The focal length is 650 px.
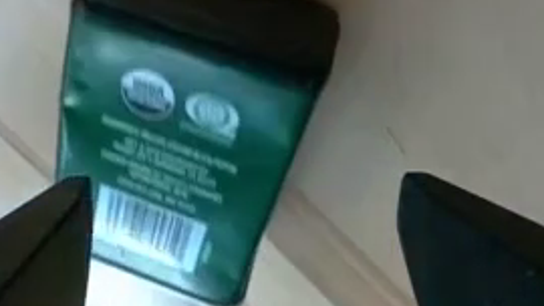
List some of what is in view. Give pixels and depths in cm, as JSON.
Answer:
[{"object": "dark green tin", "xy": [192, 129], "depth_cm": 14.8}]

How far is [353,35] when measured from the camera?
15.9 centimetres

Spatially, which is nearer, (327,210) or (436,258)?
(436,258)

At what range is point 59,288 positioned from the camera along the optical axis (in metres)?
0.086

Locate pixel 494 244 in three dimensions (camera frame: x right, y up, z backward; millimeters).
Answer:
(26, -11, -84)

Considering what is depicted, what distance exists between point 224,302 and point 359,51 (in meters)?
0.076

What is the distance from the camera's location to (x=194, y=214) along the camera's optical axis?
16.2 centimetres

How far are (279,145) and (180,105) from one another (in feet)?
0.077

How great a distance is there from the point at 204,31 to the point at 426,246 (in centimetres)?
6.3

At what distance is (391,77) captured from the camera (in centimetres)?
16.5

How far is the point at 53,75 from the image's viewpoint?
0.604 feet

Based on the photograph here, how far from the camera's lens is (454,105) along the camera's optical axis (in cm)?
16.7

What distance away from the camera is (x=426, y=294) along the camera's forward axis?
4.03 inches

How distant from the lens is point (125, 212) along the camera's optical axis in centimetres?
16.6

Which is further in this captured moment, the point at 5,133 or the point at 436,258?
the point at 5,133

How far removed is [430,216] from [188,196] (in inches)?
2.92

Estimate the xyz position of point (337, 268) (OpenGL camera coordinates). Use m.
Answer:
(0.019, -0.035, -0.210)

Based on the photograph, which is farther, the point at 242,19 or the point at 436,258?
the point at 242,19
